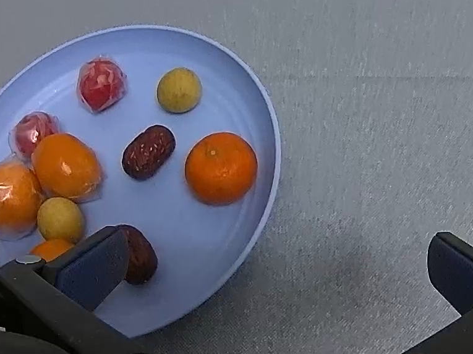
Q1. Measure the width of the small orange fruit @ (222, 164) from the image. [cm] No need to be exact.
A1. Probably around 4 centimeters.

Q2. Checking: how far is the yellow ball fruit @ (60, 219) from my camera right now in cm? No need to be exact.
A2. I'd estimate 22 centimeters.

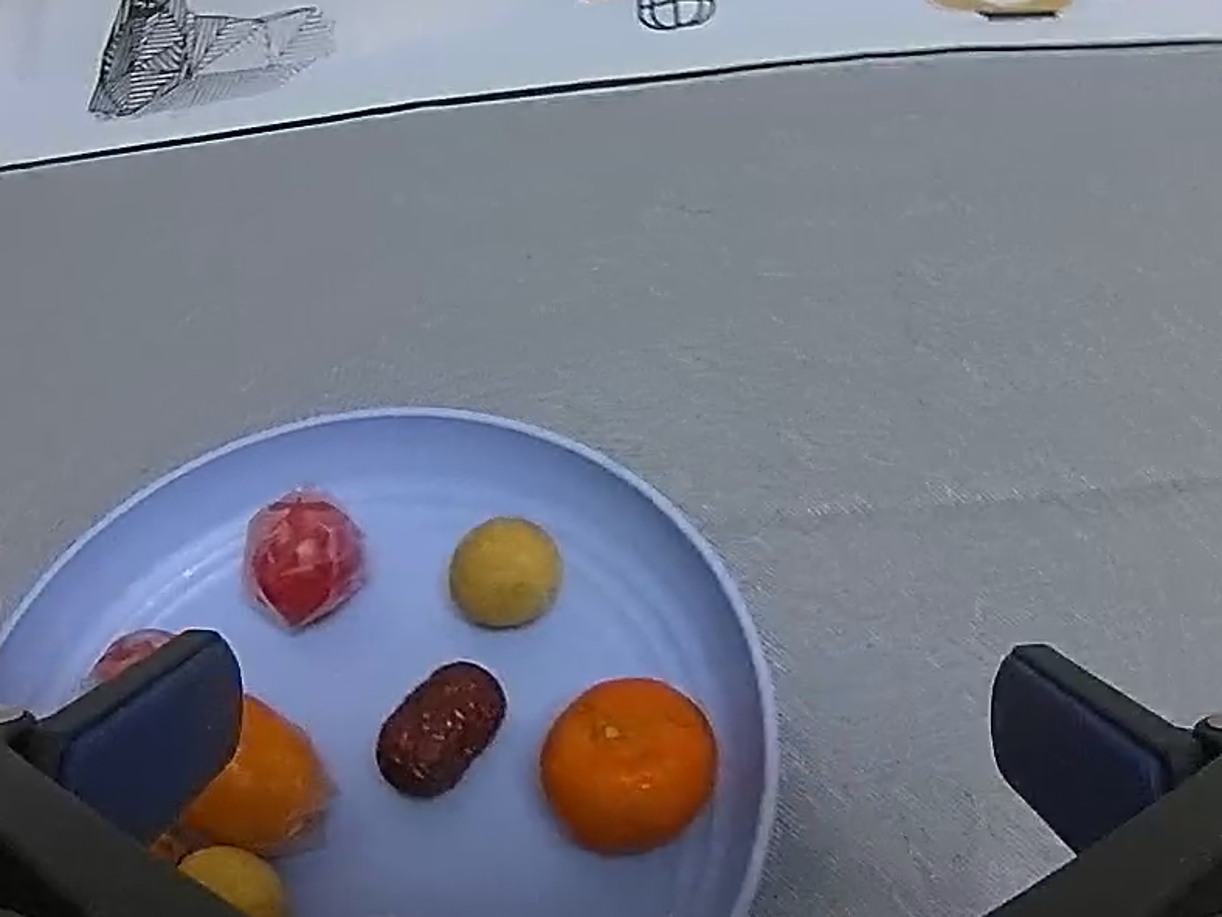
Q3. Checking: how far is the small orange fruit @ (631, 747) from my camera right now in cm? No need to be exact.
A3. I'd estimate 22 centimeters.

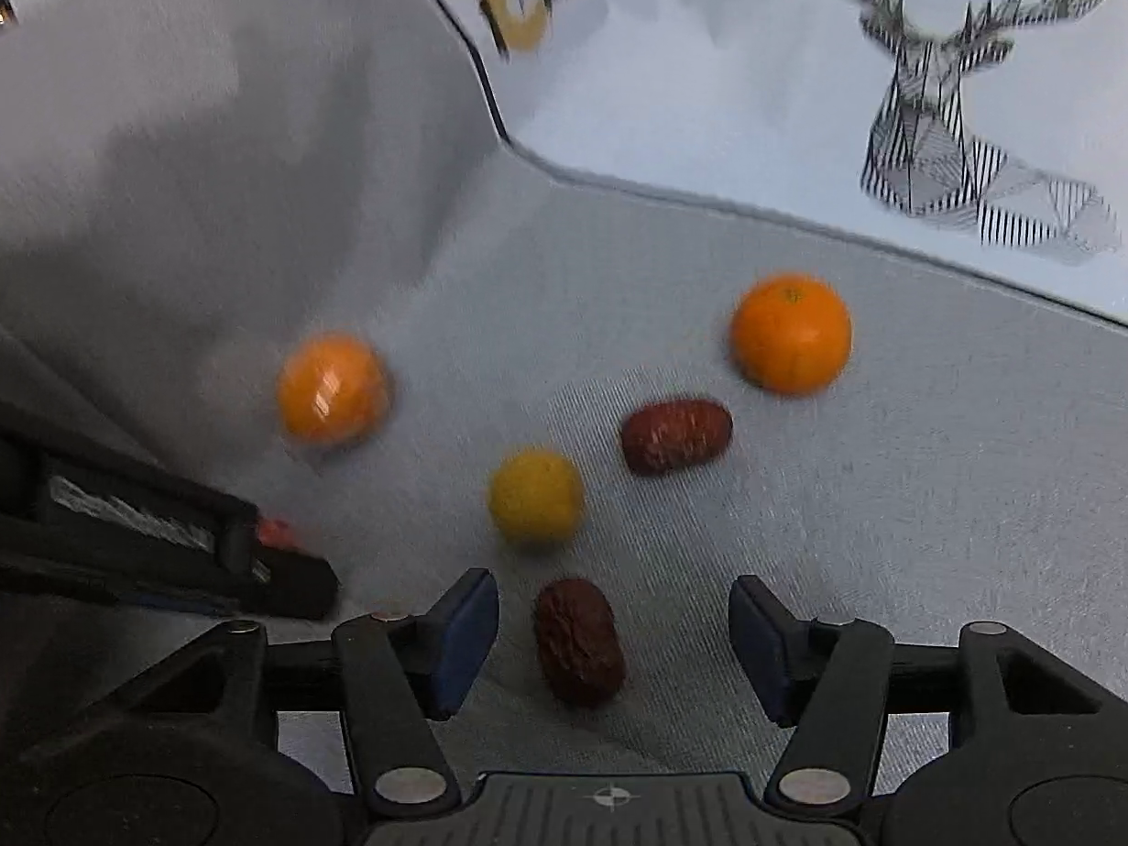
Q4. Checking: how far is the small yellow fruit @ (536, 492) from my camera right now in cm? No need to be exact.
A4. I'd estimate 18 centimeters.

